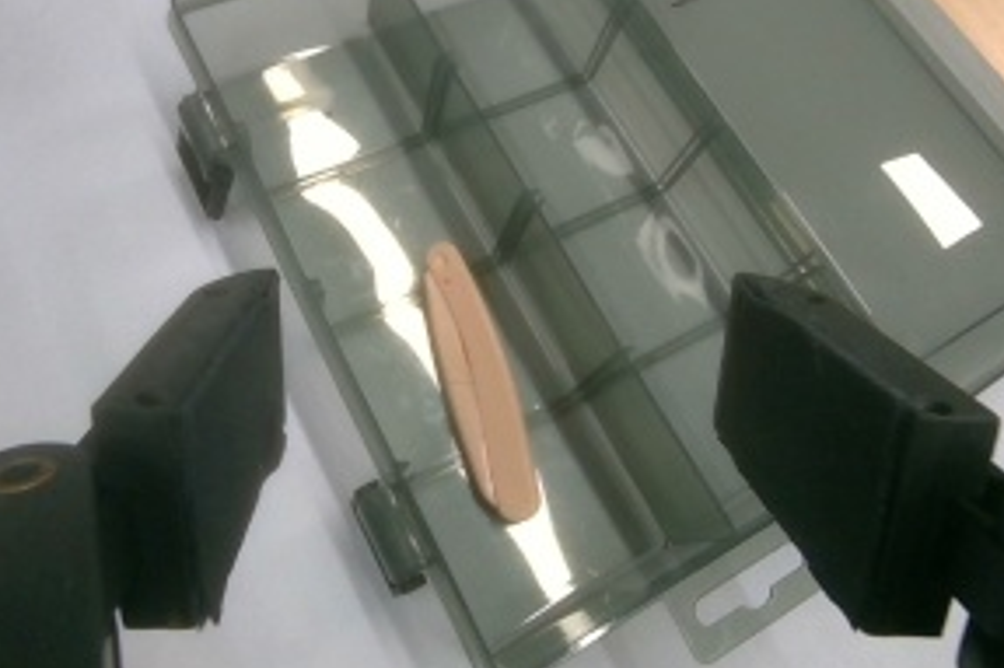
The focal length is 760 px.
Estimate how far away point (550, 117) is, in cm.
25.9
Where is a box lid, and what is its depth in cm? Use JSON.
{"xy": [813, 113], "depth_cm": 27.0}
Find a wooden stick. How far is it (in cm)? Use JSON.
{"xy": [484, 382], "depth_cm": 21.0}
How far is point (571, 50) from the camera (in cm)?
27.0
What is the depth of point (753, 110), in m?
0.27
